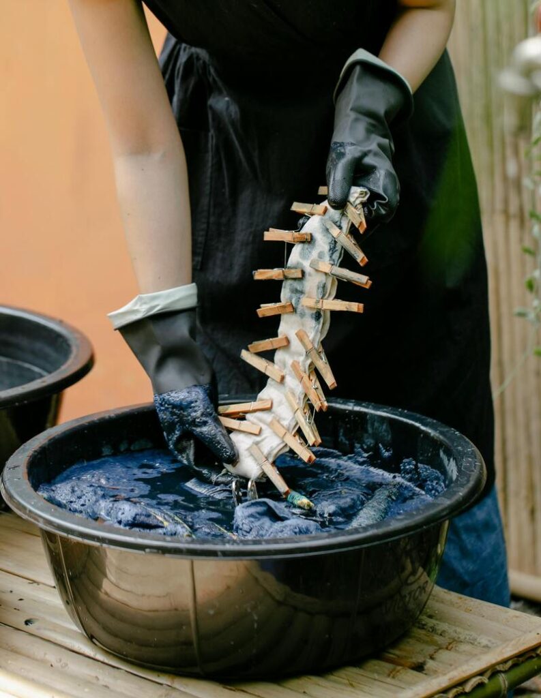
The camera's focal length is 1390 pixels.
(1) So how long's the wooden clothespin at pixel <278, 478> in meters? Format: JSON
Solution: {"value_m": 0.09}
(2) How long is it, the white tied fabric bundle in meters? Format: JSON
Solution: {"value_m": 0.34}
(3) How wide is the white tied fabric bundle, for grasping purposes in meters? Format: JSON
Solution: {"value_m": 0.05}
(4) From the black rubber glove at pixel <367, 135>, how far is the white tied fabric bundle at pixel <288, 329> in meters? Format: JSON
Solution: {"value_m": 0.23}
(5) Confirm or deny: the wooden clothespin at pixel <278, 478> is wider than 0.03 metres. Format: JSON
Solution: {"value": false}
